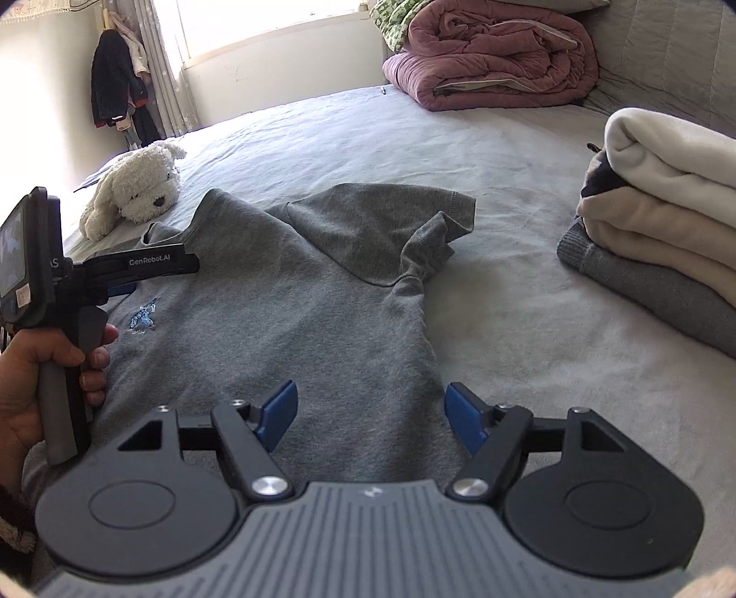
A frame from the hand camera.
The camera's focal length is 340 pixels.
Checking: how far is the small blue emblem at pixel (145,318) from my camera right now?
Answer: 262 millimetres.
How far away does the point at (576,432) sit from the point where this was shot?
Answer: 70 millimetres.
Going by depth from the camera, is the point at (98,166) the nearer one relative to the point at (619,104)? True or false?
Answer: False.
